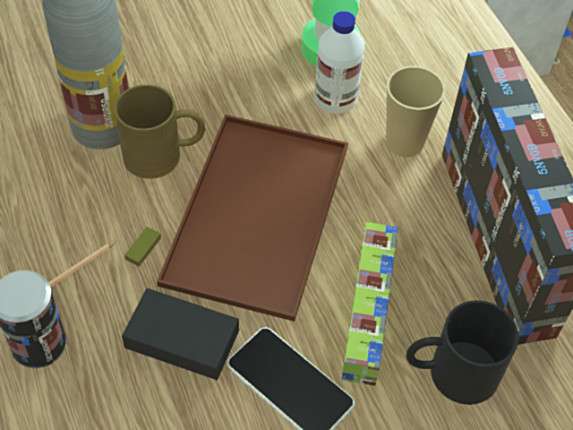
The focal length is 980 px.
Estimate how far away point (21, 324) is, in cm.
107.5
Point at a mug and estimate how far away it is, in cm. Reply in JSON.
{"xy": [154, 142], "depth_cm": 127.2}
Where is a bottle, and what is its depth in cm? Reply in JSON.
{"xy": [339, 65], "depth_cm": 132.8}
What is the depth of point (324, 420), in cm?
113.2
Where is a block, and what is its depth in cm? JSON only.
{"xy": [142, 246], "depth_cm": 125.6}
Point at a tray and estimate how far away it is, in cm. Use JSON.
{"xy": [255, 218], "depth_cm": 129.6}
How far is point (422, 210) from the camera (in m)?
1.316
